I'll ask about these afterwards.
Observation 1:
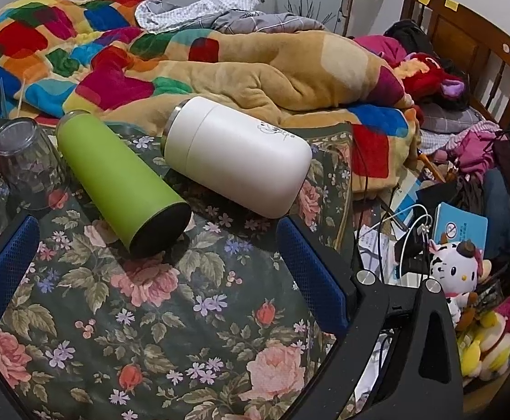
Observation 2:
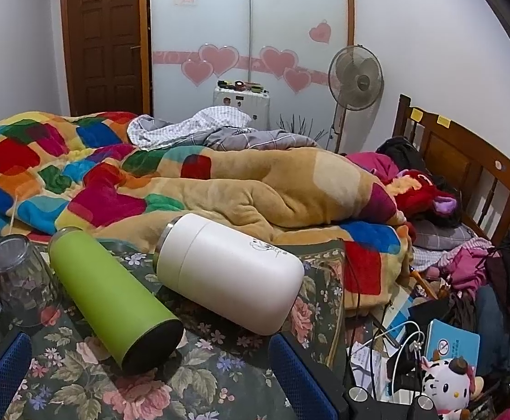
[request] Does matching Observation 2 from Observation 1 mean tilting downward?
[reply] no
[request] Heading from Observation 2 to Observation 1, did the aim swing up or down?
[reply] down
